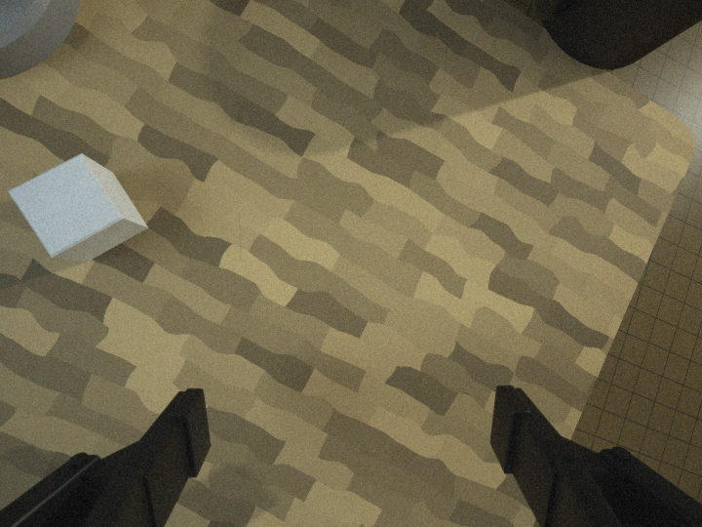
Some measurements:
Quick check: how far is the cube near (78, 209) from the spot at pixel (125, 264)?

~3.6 cm

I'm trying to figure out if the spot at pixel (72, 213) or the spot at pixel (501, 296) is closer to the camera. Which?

The spot at pixel (72, 213) is closer.

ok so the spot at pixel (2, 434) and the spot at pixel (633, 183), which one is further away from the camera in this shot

I think the spot at pixel (633, 183).

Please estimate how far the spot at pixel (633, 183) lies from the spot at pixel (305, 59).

Roughly 19.4 cm.

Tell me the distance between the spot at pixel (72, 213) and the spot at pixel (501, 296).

I'd say 19.8 cm.

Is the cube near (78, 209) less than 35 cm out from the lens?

Yes

